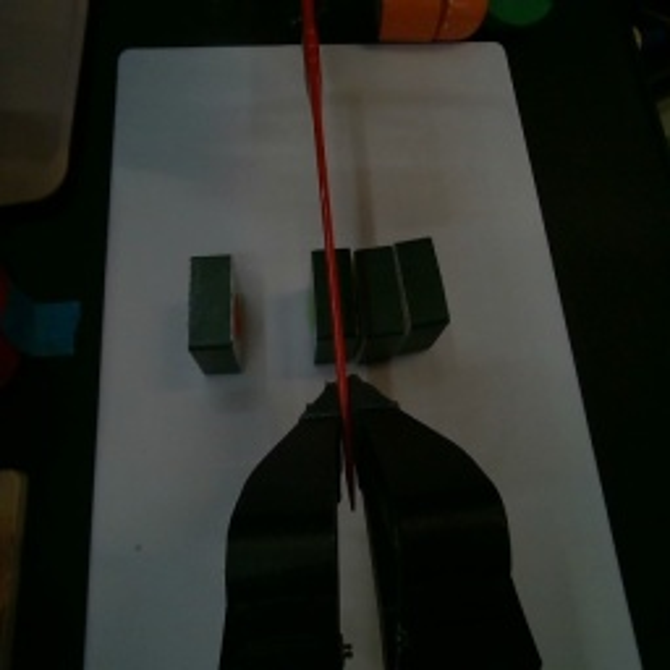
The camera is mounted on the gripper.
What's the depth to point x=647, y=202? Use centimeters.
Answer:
26.0 cm.
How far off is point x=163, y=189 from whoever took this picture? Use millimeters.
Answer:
245 mm.
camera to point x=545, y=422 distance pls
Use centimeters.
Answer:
21.7 cm.
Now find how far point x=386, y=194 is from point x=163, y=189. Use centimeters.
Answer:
13.6 cm.
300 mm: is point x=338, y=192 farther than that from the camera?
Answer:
No.
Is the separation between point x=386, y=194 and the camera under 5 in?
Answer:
No.
